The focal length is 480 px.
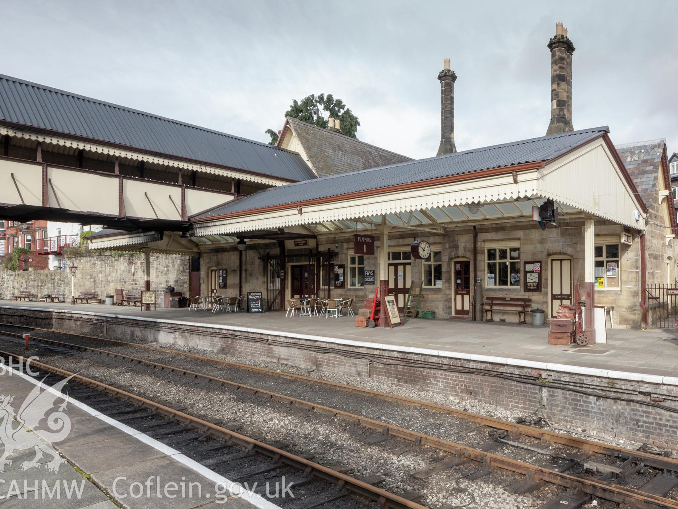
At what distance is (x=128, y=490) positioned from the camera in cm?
448

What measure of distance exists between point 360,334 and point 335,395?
10.8ft

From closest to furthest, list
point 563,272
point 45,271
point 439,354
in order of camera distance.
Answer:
point 439,354, point 563,272, point 45,271

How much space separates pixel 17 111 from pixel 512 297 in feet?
51.9

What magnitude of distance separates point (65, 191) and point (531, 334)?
14.2m

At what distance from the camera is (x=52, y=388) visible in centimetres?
848

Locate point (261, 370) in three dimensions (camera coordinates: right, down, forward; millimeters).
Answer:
(-1759, 2613, 10937)

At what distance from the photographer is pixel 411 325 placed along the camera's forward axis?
13819 millimetres

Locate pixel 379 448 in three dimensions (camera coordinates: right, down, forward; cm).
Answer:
(53, 252, 624)

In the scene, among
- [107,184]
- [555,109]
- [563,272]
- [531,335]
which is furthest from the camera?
[555,109]

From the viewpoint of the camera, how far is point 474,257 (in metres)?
15.1

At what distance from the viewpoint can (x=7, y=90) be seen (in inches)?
598

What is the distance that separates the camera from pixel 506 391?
8.03 m

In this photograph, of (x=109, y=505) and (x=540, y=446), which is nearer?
(x=109, y=505)

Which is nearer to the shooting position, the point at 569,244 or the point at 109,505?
the point at 109,505

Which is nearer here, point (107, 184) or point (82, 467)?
point (82, 467)

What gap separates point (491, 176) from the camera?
9.42 m

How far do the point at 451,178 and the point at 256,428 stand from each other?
6202mm

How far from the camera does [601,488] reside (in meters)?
4.83

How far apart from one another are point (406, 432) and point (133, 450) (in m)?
3.42

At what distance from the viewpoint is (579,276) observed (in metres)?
13.2

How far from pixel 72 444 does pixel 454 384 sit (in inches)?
238

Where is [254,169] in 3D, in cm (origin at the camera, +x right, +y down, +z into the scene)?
(-370, -372, 2110)
